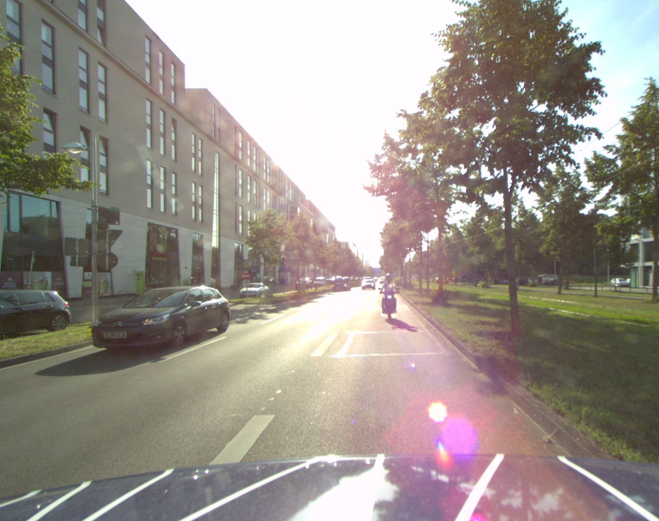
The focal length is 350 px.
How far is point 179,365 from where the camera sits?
25.5 ft

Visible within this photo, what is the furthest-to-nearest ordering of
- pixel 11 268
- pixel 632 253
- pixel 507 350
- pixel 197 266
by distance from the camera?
pixel 197 266
pixel 632 253
pixel 11 268
pixel 507 350

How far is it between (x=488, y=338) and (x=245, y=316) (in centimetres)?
1225

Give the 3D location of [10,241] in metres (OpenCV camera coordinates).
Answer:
(-18.53, -0.99, 24.16)

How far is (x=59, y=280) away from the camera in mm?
27136

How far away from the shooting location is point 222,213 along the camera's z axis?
51187 mm

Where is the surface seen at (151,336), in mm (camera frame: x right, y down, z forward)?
(-3900, 1736, 8565)

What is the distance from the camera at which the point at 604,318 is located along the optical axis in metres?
11.3

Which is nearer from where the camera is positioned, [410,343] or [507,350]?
[507,350]

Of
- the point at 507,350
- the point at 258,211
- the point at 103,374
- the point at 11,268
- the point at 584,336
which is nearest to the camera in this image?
the point at 507,350

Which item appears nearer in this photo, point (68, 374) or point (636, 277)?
point (68, 374)

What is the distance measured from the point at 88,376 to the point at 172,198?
3568cm

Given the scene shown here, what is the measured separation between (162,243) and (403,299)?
2704 centimetres

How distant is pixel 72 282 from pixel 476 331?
1133 inches

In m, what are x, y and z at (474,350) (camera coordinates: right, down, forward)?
(2.93, 1.79, 6.62)

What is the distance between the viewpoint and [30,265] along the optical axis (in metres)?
21.3

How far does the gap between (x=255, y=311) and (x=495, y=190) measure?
52.7ft

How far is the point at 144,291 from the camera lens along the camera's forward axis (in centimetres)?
3399

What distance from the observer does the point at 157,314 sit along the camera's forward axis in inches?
366

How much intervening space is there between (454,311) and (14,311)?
1447cm

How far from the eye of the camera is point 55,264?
26716mm

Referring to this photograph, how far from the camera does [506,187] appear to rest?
6.89 meters
